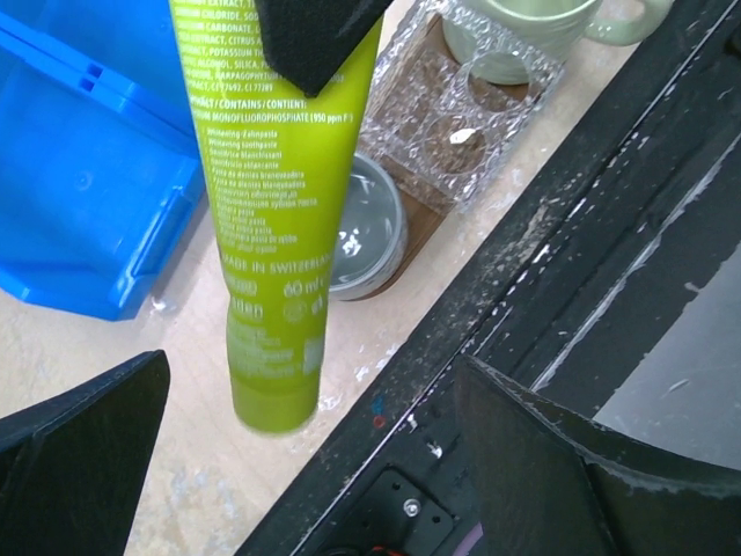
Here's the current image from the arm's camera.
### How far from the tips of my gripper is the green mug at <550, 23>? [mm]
259 millimetres.

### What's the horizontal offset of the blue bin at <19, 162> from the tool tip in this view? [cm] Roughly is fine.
Left by 28 centimetres.

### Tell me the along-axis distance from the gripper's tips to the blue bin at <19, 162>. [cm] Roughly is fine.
30 centimetres.

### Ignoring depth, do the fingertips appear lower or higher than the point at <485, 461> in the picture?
Higher.

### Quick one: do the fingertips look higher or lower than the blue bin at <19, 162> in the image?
Lower.

